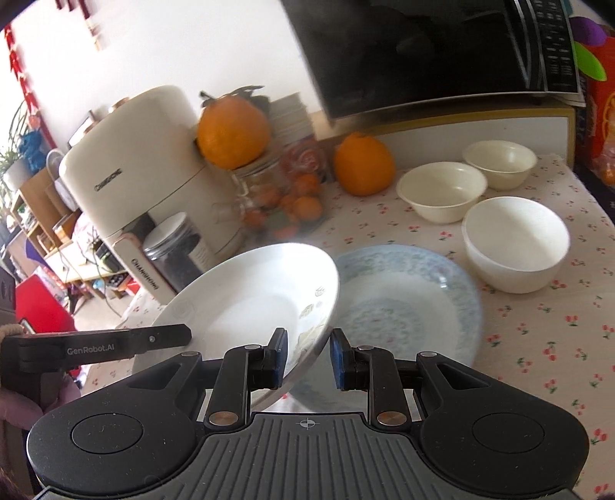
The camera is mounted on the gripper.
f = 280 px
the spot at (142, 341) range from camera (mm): 164
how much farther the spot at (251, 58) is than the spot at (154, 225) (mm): 196
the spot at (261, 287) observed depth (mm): 204
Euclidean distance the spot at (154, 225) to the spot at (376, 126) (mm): 388
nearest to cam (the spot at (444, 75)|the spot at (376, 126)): spot at (444, 75)
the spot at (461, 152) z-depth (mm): 421
